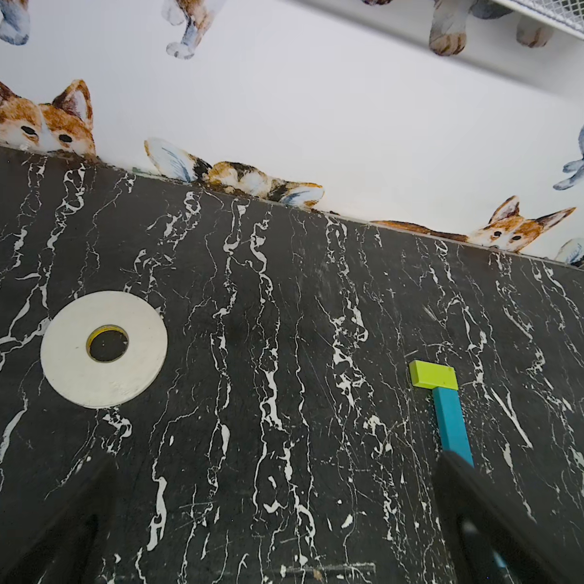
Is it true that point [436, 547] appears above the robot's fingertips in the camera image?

No.

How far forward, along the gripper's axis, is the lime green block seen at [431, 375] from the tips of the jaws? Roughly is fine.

Roughly 27cm.

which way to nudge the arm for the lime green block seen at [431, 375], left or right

I'm going with right.

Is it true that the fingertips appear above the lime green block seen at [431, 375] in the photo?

No.

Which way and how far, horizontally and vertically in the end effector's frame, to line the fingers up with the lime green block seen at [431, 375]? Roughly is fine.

Move 20cm to the right and 21cm down.

